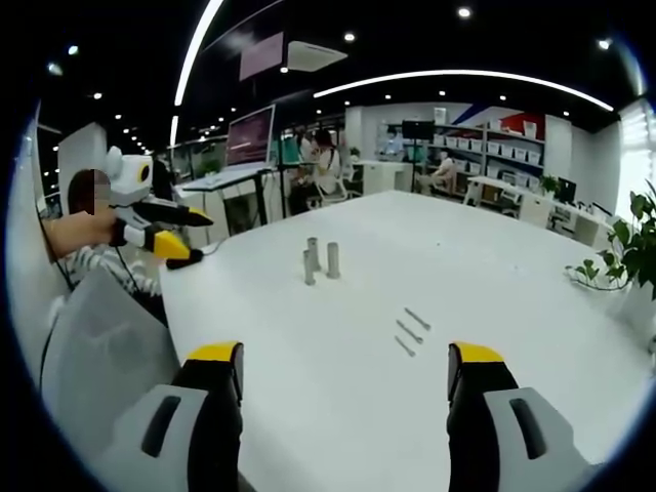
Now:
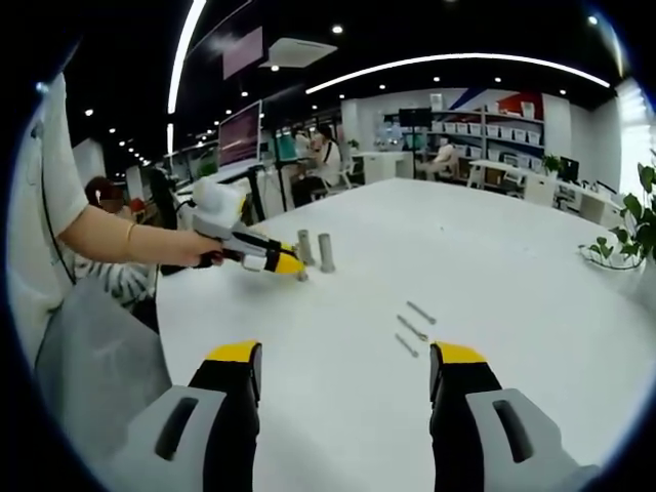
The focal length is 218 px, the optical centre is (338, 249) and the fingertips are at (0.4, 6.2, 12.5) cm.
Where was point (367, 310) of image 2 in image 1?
[369, 314]
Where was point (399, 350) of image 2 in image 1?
[397, 351]
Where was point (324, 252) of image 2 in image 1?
[331, 260]
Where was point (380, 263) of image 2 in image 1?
[381, 273]
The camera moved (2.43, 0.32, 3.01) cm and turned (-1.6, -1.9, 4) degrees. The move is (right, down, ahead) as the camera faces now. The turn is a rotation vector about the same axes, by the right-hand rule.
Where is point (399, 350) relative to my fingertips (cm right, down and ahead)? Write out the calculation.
Match in image 1: (397, 351)
Lens distortion: too large to triangulate
Estimated depth ≈ 21.2 cm
Right of the camera ≈ 6.6 cm
Down from the camera ≈ 10.9 cm
From the fingertips = (right, down, depth) - fingertips = (6.6, 10.9, 21.2) - (0.4, 6.2, 12.5) = (6.2, 4.7, 8.7) cm
Is that point where the fingertips would close? no
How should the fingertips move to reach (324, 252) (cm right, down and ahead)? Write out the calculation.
Match in image 1: (331, 260)
Lens distortion: small
With the camera's turn undone = (331, 260) rotated by (1.6, 1.9, -4) degrees = (339, 254)
Disparity in x = 339 - 324 = 15 px
Pixels from centre = 339 - 338 = 1 px
Depth = (focal length * move right - pixels from centre * move ahead) / disparity = (218 * 2.43 - 1 * 3.01) / 15 = (529.74 - 3.01) / 15 = 526.73 / 15 = 35.1 cm
Right of the camera = (x - centre x) * depth / focal length = (324 - 338) * 35.1 / 218 = -2.3 cm
Down from the camera = (y - centre y) * depth / focal length = (252 - 249) * 35.1 / 218 = 0.5 cm
From the fingertips = (right, down, depth) - fingertips = (-2.3, 0.5, 35.1) - (0.4, 6.2, 12.5) = (-2.7, -5.7, 22.6) cm
Is that point where the fingertips would close? no
